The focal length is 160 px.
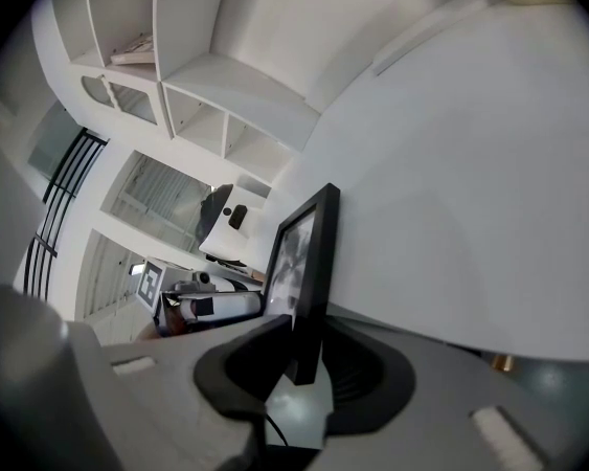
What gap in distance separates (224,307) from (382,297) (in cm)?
15.6

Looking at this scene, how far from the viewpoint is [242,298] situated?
0.532 feet

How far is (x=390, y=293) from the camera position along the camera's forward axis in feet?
0.233

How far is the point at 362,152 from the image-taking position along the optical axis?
0.151m

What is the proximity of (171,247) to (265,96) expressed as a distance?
1.639m

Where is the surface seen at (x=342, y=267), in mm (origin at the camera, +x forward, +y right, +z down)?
(111, 35, 24)

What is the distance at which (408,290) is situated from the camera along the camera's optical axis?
6.3 centimetres

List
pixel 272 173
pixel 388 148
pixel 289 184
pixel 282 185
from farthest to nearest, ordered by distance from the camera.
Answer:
pixel 272 173 > pixel 282 185 > pixel 289 184 > pixel 388 148

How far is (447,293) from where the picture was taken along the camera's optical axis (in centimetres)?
4.7

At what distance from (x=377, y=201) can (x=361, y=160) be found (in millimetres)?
67

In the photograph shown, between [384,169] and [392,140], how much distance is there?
0.111ft

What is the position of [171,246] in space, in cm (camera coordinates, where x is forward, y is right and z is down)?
(143.9, -129.4, 11.0)

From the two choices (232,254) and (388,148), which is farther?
(232,254)

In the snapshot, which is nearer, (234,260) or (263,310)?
(263,310)

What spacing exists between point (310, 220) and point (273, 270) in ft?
0.252

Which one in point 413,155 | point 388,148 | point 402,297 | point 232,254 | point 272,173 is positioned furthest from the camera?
point 232,254

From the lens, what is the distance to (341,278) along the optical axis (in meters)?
0.106

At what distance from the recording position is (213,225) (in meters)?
0.954

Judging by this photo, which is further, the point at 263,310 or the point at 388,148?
the point at 263,310

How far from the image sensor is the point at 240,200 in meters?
1.057

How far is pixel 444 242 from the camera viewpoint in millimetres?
56

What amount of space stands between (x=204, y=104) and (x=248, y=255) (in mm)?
765

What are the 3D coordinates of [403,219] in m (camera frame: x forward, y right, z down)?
(0.082, 0.065, -0.010)
